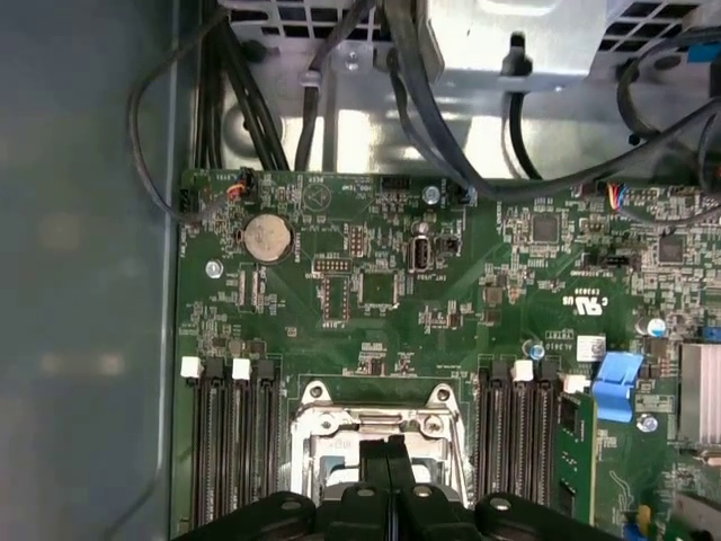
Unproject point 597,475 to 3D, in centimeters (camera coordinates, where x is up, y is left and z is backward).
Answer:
(-8.9, -10.7, -19.8)

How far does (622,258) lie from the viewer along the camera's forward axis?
19.0 cm

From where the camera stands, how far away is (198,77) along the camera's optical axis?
0.210 metres

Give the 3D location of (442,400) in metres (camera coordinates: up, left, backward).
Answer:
(-0.055, -0.037, -0.196)

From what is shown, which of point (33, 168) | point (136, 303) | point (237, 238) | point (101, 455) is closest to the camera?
point (33, 168)

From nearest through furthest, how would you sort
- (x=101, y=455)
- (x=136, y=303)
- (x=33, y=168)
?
(x=33, y=168)
(x=101, y=455)
(x=136, y=303)

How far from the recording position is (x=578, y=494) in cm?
17.3

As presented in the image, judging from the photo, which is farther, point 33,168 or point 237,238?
point 237,238

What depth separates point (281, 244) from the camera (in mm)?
190

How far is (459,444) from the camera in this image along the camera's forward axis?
193mm

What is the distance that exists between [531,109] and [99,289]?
19.8 centimetres

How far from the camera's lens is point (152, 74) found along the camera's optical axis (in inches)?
6.37

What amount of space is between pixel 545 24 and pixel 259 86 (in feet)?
0.460

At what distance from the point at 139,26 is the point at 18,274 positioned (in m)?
0.104

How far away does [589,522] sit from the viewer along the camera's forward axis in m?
0.165

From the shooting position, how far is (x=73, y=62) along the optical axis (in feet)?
0.412

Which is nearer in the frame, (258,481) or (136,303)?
(136,303)

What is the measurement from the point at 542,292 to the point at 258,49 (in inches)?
6.82

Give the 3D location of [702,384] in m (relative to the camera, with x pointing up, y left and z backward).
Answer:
(-0.046, -0.146, -0.187)

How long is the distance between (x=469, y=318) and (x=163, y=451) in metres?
0.143

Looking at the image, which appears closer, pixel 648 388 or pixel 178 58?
pixel 178 58

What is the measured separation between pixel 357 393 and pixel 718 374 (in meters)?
0.154

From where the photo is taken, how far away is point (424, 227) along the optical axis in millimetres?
186
